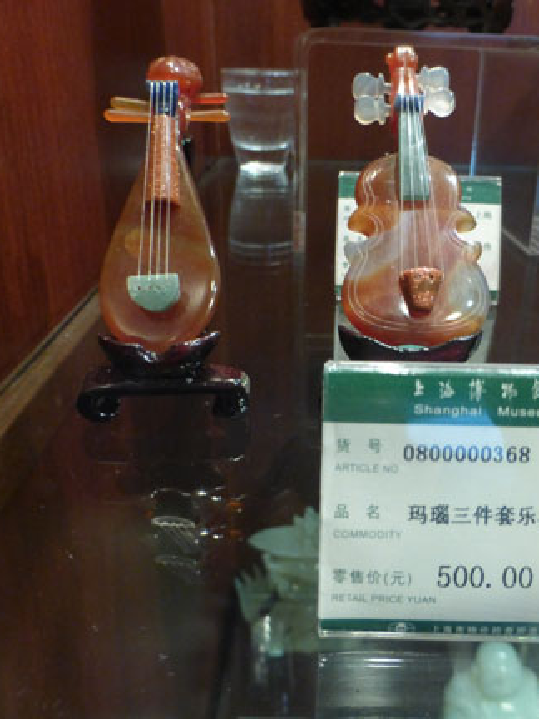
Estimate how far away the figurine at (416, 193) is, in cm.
25.4
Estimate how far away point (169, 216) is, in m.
0.234
